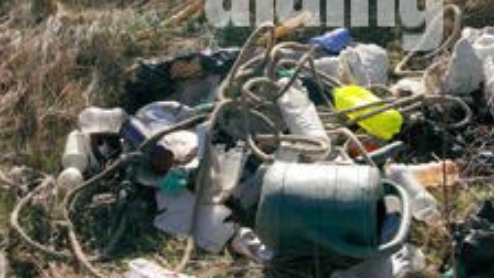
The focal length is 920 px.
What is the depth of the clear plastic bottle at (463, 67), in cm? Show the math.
Edges: (468, 38), (454, 95)
Real span ≈ 26.0 cm
Apparent span = √((468 − 454)² + (95 − 38)²) = 59 px
Depth = focal length × real span ÷ apparent span = 920 × 26.0 ÷ 59 = 405.4 cm
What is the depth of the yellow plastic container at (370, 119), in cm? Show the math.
Edges: (333, 88), (398, 134)
Real span ≈ 33.3 cm
Apparent span = √((398 − 333)² + (134 − 88)²) = 80 px
Depth = focal length × real span ÷ apparent span = 920 × 33.3 ÷ 80 = 382.9 cm
